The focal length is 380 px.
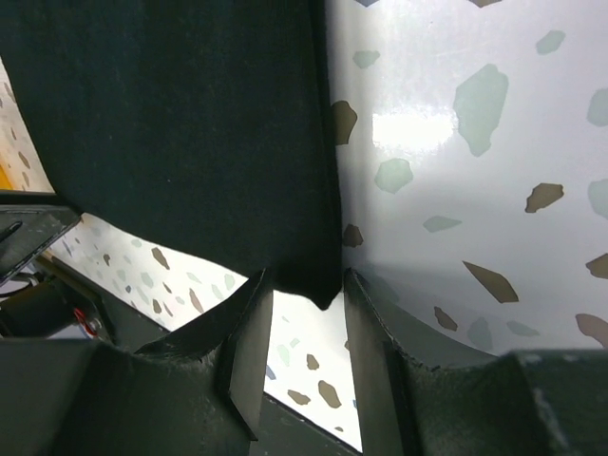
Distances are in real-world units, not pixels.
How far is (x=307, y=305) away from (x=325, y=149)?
8.2 cm

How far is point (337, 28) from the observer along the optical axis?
0.109 m

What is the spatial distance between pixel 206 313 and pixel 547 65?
10.1cm

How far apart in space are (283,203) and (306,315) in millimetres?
66

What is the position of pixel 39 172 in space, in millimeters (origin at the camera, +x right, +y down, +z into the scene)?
(-259, -58, 351)

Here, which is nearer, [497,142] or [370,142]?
[497,142]

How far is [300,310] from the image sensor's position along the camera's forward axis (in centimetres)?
18.3

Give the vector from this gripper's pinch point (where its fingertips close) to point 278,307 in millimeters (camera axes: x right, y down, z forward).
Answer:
(-16, 20, 45)

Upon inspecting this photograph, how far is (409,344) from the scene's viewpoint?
7.6 centimetres

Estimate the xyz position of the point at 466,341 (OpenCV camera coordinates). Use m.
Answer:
(0.054, 0.038, 0.130)

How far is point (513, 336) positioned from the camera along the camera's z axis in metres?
0.118

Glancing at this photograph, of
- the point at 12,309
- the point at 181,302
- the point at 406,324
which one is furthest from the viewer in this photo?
the point at 12,309

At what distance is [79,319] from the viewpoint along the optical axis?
1.463 ft

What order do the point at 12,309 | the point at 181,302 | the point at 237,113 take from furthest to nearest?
the point at 12,309, the point at 181,302, the point at 237,113

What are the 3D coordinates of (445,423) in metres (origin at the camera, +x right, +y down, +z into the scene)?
(0.017, 0.025, 0.048)

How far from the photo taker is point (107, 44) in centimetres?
17.0

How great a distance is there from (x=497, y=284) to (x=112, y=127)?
0.199 meters

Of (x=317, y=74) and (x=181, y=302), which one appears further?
(x=181, y=302)

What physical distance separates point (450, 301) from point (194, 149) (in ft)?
0.391

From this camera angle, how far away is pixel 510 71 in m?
0.088

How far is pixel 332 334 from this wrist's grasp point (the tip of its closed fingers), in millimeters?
41

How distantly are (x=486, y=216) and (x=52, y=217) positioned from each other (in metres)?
0.282

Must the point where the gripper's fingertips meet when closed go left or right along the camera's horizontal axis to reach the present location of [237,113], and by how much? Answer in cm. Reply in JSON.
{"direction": "left", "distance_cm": 2.5}

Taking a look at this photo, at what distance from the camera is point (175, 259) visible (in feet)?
0.814

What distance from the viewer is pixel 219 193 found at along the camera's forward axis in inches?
6.38

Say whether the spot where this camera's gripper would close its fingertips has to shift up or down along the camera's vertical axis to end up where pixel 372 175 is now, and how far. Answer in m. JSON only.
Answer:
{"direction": "up", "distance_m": 0.037}

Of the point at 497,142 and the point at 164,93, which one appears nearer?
the point at 497,142
